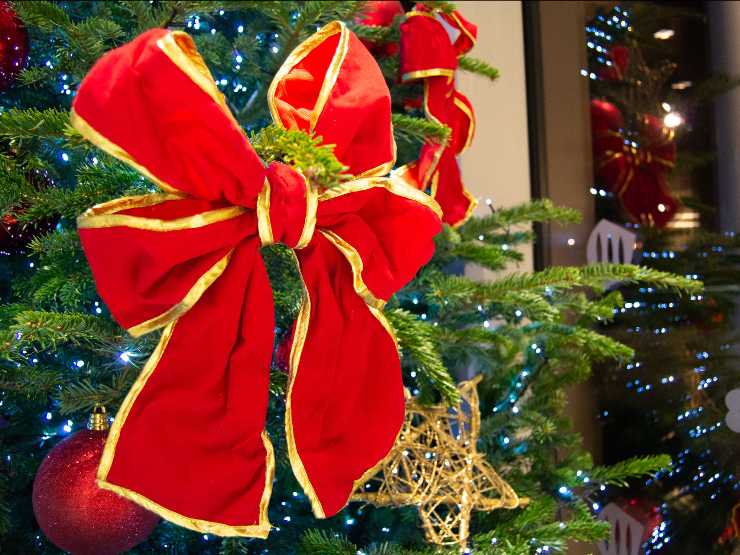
> How wide is the gold wicker star at (440,469) from the gripper's point of view?
A. 17 inches B. 10 inches C. 3 inches D. 6 inches
D.
> wondering how long the red velvet bow at (230,288) is
A. 6 inches B. 13 inches C. 61 inches D. 28 inches
B.
> Please work out how wide the red velvet bow at (230,288) is.
A. 5 inches B. 9 inches
B.
> Between the red velvet bow at (230,288) and the gold wicker star at (440,469), what's closest to the camera?
A. the red velvet bow B. the gold wicker star
A.
> Can you tell whether the bow knot at (286,207) is broader than 0.6 inches?
A. No B. Yes
B.
> Tell me the actual length of the bow loop at (167,119).
A. 9 inches B. 5 inches C. 18 inches D. 2 inches
B.
